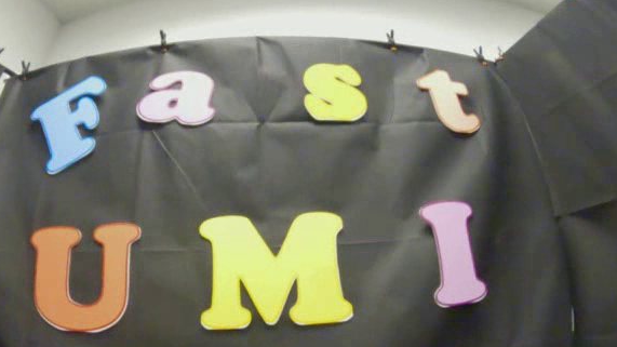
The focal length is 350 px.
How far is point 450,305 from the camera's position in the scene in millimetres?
765

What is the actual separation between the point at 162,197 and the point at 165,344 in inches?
16.54

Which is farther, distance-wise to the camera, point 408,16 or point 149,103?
point 408,16

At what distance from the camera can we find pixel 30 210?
0.78 m

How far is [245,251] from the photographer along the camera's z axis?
79.8 centimetres

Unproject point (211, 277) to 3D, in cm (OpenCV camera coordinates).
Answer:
(-22.3, 26.9, 75.6)

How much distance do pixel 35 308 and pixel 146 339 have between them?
13.55 inches

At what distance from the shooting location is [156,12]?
174.3cm

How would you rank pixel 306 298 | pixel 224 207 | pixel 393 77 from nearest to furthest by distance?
pixel 306 298, pixel 224 207, pixel 393 77

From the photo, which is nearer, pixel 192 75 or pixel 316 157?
pixel 316 157

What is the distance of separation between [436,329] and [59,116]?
4.296 feet

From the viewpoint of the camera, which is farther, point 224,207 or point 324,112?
point 324,112

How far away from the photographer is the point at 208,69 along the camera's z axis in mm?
1095

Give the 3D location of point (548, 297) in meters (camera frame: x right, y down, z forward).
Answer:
(0.710, 0.338, 0.787)

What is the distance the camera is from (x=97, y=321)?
2.118 ft

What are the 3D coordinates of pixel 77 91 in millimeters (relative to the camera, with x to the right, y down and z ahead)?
(-751, -378, 1001)

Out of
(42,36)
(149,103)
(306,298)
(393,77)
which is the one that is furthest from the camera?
(42,36)

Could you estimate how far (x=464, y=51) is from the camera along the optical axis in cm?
137.3

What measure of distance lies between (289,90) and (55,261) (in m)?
0.86

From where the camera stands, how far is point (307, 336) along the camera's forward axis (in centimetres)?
70.0

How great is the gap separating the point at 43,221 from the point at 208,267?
19.86 inches

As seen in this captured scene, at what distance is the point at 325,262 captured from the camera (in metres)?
0.80

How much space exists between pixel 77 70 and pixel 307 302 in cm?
118.8
